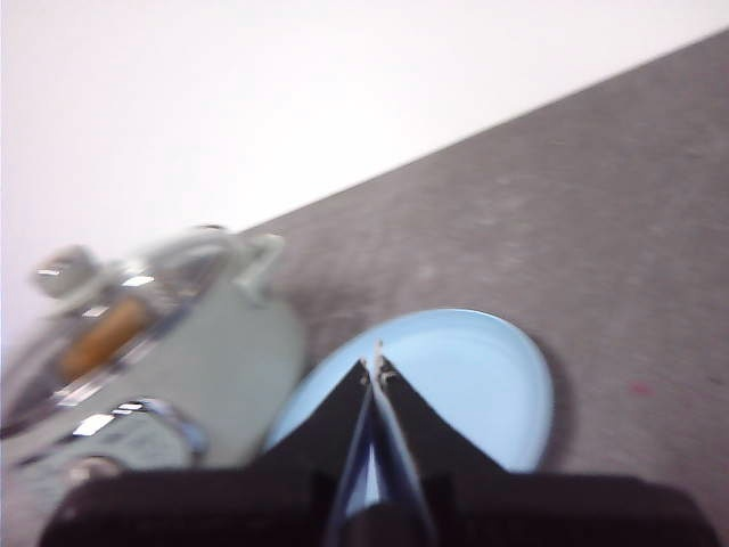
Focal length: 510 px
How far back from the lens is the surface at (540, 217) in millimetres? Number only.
490

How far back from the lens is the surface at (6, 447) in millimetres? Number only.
326

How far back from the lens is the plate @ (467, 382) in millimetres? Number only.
354

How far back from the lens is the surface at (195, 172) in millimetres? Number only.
898

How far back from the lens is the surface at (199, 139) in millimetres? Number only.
856

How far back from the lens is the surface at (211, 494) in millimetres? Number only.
54

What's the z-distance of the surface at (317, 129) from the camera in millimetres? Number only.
803

